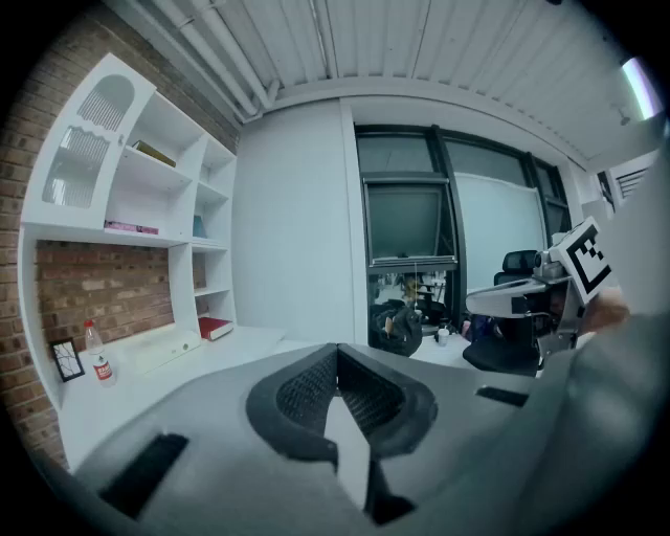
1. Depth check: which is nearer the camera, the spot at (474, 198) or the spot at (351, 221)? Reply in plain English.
In the depth comparison of the spot at (474, 198) and the spot at (351, 221), the closer one is the spot at (351, 221).
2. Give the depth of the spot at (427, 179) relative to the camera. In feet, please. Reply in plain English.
In camera coordinates, the spot at (427, 179) has a depth of 4.2 feet.
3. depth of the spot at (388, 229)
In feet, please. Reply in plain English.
From where the picture was taken, the spot at (388, 229) is about 4.9 feet away.
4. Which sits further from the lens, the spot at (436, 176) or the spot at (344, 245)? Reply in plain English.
Of the spot at (344, 245) and the spot at (436, 176), the one farther from the camera is the spot at (436, 176).
